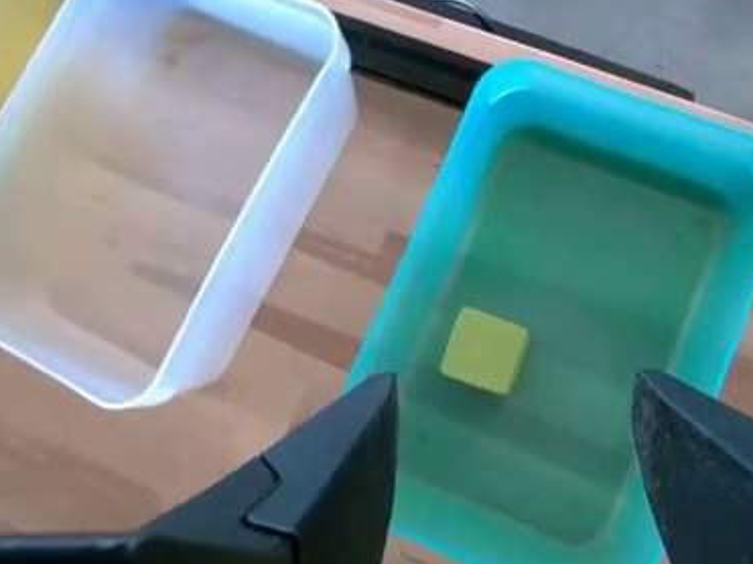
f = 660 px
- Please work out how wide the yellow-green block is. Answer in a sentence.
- The width across the yellow-green block works out to 1.3 in.
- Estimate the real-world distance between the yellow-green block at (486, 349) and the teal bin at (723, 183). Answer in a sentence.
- In the real scene, the yellow-green block and the teal bin are separated by 5.1 in, point to point.
